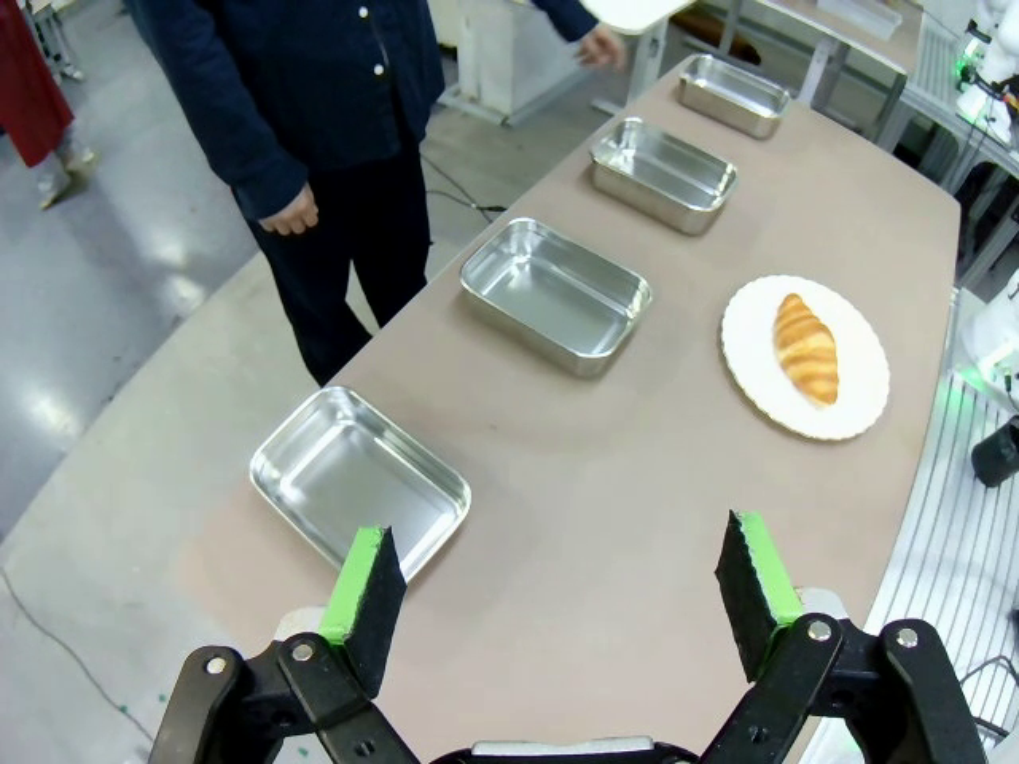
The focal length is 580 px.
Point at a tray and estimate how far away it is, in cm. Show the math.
Pixel: (341, 470)
Edges: (311, 542), (406, 433)
Apparent size = √((406 - 311)² + (542 - 433)²) = 145 px
Actual size ≈ 12.9 cm
Distance = focal length × actual size / apparent size = 580 × 12.9 / 145 = 51.6 cm
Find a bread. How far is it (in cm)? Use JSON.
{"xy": [804, 343], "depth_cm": 59.0}
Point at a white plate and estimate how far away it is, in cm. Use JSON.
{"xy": [749, 322], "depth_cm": 62.8}
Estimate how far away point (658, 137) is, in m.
0.742
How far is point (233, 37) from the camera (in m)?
0.552
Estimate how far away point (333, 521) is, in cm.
50.2
